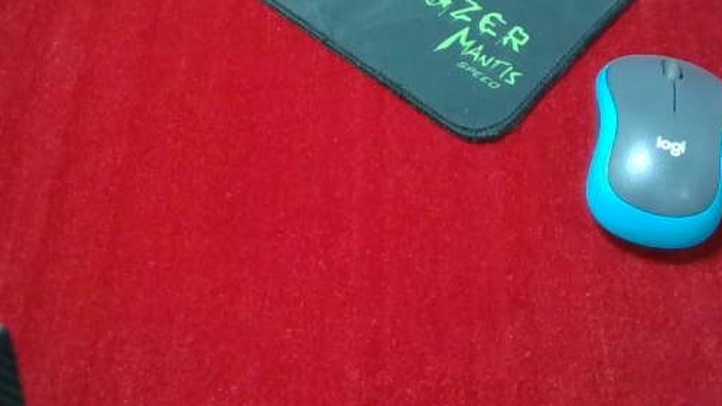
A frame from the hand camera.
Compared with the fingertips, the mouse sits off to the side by 11.9 cm to the right.
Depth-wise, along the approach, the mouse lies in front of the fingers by 21.7 cm.
